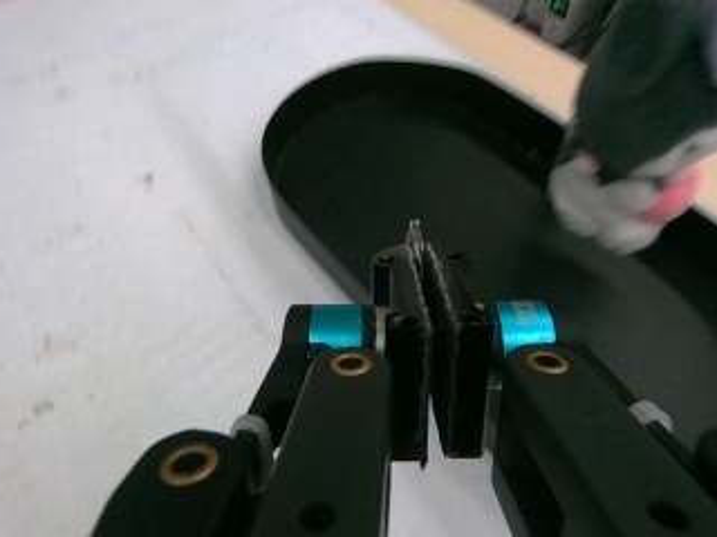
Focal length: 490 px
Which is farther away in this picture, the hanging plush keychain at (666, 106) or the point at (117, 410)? The point at (117, 410).
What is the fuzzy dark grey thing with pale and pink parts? It is a plush toy.
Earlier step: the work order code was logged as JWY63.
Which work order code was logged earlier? JWY63
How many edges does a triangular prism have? A triangular prism has nine edges.
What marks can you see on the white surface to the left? It has a few small, faint brownish spots and smudges.
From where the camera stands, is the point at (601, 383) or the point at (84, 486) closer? The point at (601, 383).
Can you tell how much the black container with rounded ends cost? No, I can't tell its price from the photo.
